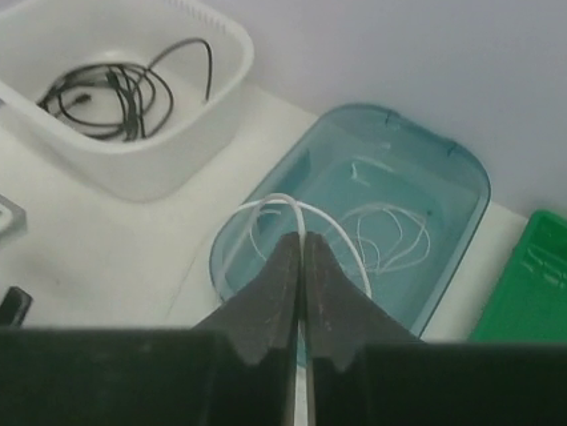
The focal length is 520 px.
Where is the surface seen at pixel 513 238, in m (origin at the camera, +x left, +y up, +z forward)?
(-0.332, -0.037, 0.740)

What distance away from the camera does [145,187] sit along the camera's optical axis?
69.4 cm

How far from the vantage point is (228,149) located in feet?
2.625

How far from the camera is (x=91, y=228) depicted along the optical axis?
705 millimetres

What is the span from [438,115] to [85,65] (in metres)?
0.585

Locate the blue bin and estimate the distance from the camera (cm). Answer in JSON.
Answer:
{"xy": [449, 163], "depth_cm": 73.2}

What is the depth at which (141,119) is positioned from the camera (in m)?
0.814

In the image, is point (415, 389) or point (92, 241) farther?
point (92, 241)

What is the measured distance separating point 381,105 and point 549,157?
240 millimetres

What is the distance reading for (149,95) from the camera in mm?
848

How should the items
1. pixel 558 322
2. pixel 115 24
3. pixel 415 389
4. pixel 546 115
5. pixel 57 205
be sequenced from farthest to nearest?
1. pixel 115 24
2. pixel 57 205
3. pixel 558 322
4. pixel 546 115
5. pixel 415 389

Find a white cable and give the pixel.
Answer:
(286, 197)

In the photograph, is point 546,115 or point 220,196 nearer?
point 546,115

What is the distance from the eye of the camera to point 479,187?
0.687 meters

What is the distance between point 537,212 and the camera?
68.5 cm

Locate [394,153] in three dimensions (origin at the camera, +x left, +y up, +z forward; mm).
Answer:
(-167, 90, 774)

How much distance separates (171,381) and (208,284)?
25.56 inches

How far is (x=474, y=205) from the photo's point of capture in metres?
0.673

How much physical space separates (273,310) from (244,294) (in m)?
0.011
